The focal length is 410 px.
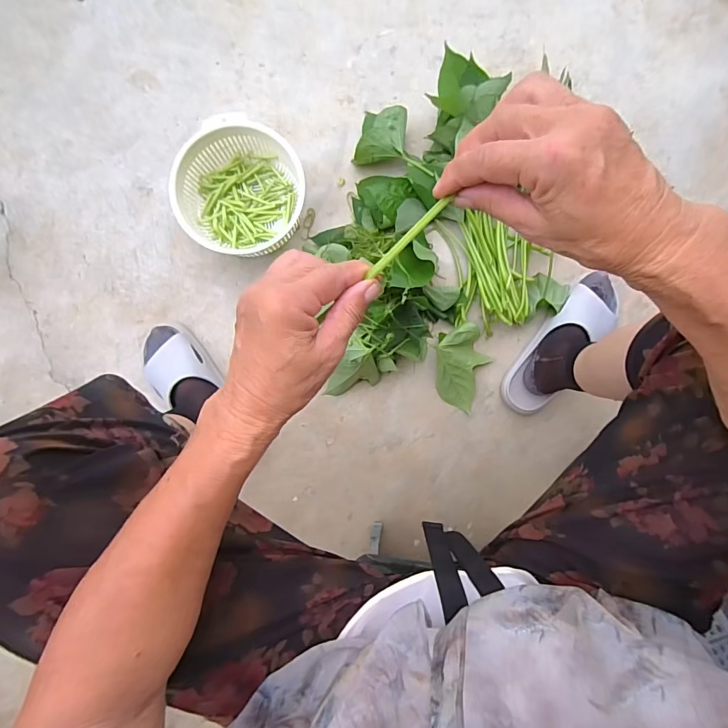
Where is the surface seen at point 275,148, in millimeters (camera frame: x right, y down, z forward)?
(-150, -369, 713)

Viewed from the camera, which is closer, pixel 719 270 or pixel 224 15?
pixel 719 270

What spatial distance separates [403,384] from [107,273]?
22.11 inches

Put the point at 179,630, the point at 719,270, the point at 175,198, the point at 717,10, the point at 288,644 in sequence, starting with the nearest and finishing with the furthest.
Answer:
the point at 719,270 < the point at 179,630 < the point at 288,644 < the point at 175,198 < the point at 717,10

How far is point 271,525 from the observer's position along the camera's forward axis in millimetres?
444

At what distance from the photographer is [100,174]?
0.756m

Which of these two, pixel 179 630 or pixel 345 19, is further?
pixel 345 19

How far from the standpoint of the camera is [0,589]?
261mm

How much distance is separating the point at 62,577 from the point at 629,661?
35.2cm

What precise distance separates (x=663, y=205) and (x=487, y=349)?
1.712ft

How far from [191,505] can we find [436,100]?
2.282ft

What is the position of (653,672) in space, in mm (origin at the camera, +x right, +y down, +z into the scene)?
(155, 165, 212)

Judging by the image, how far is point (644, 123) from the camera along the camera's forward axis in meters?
0.720

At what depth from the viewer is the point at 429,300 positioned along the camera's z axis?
27.36 inches

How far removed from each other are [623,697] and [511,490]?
1.736ft

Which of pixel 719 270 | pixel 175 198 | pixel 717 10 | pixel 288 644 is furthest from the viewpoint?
pixel 717 10

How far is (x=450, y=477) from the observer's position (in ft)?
2.380

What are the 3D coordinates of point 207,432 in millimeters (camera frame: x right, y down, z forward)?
(-99, 44, 265)

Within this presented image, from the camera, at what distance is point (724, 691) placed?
19.2 cm

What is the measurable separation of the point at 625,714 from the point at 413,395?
0.540 m

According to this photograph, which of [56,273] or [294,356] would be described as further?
[56,273]

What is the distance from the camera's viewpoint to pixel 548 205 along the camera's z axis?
221 mm

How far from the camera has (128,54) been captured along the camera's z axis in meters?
0.770
